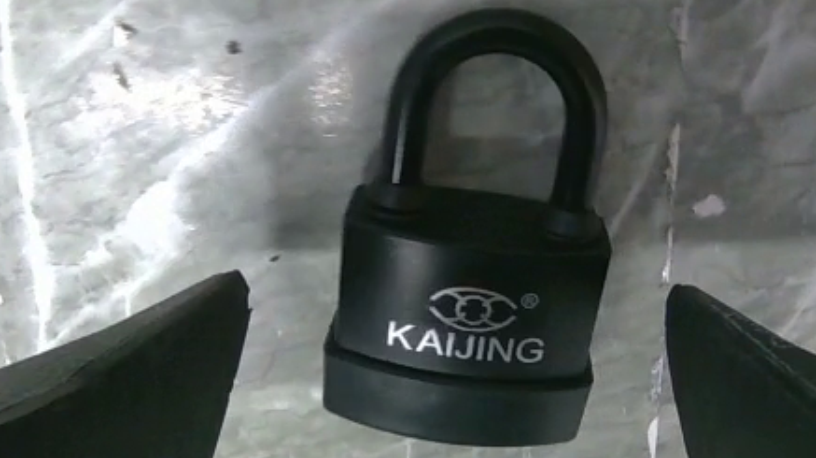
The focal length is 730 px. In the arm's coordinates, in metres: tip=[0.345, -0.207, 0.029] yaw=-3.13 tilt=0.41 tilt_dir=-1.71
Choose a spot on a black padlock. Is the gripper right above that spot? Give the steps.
Black padlock: at (471, 300)
Where the gripper would land: (456, 297)
Offset right in the picture ≈ 0.003 m
Offset up in the picture ≈ 0.006 m
Picture right, in the arm's axes = (cos(yaw), sin(yaw)) = (cos(-3.13), sin(-3.13)) = (-1.000, -0.012)
Picture up, in the arm's axes = (-sin(yaw), cos(yaw)) = (0.012, -1.000)
Move = offset right × picture right + offset up × picture up = 0.003 × (-1.000, -0.012) + 0.006 × (0.012, -1.000) = (-0.003, -0.006) m
New position = tip + move = (0.345, -0.207) + (-0.003, -0.006) = (0.342, -0.213) m
Distance to move = √((-0.003)² + (-0.006)²) = 0.007 m
Lined up (within 0.02 m)? 0.007 < 0.02, so yes
